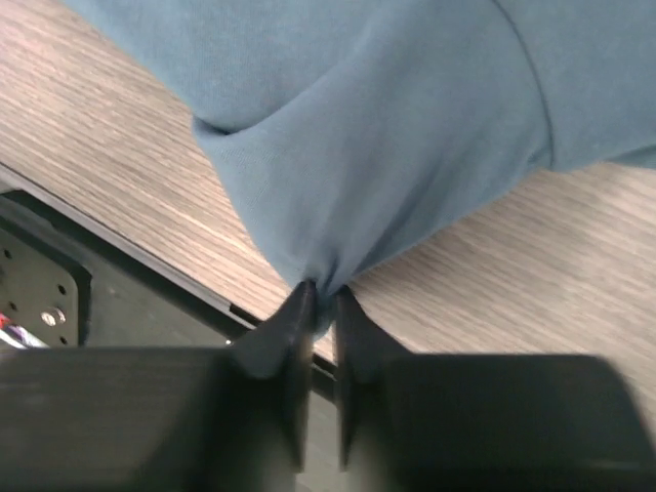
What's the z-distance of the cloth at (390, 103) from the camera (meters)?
Its depth is about 0.112 m.
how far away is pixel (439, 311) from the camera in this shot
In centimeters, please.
Roughly 14.1 cm from the viewpoint.
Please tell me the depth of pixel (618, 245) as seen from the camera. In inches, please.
Somewhere near 4.4 in.
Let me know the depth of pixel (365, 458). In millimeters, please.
Roughly 60 mm from the viewpoint.
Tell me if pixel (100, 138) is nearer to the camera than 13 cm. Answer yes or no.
no
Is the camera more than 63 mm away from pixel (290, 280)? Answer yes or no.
yes
